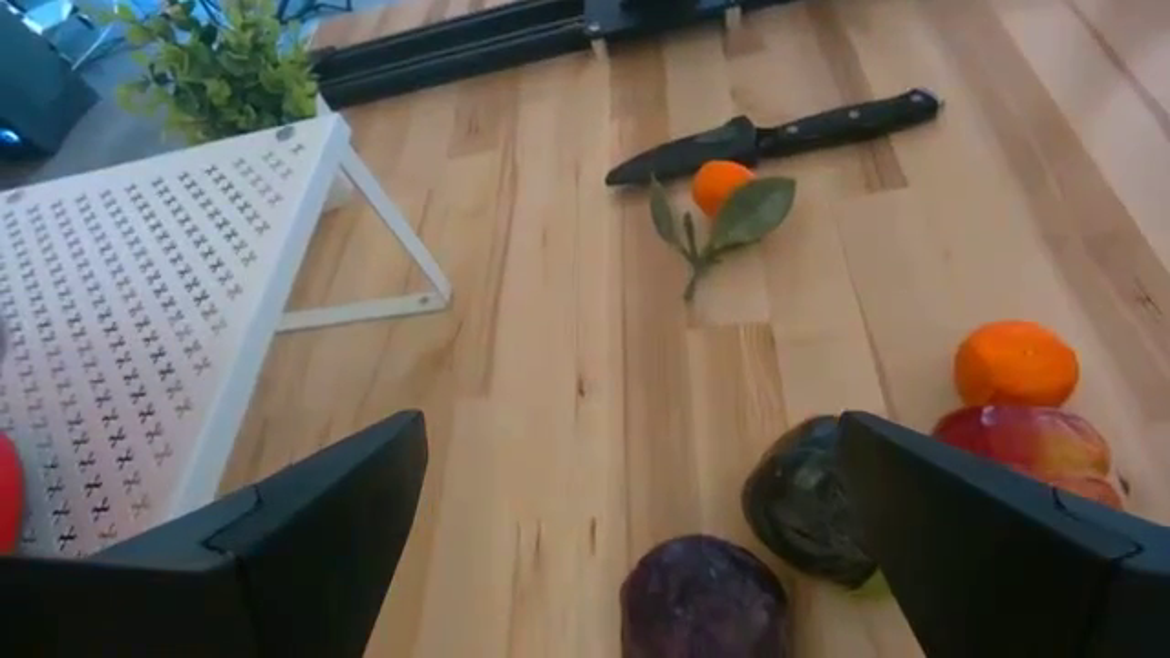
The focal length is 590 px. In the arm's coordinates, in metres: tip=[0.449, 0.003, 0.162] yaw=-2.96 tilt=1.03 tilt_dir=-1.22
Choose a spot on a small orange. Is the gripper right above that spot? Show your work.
Small orange: at (1017, 368)
Spot straight below the gripper: (717, 590)
Gap right in the image ≈ 0.125 m
Gap up in the image ≈ 0.077 m
Image right, in the arm's axes = (cos(yaw), sin(yaw)) = (cos(-2.96), sin(-2.96)) = (-0.984, -0.181)
Image up, in the arm's axes = (-sin(yaw), cos(yaw)) = (0.181, -0.984)
Move = gap right × image right + gap up × image up = 0.125 × (-0.984, -0.181) + 0.077 × (0.181, -0.984) = (-0.109, -0.098) m
Goal = tip + move = (0.449, 0.003) + (-0.109, -0.098) = (0.340, -0.095) m
Distance to move = √((-0.109)² + (-0.098)²) = 0.147 m
Lined up (within 0.02 m)? 0.147 ≥ 0.02, so no
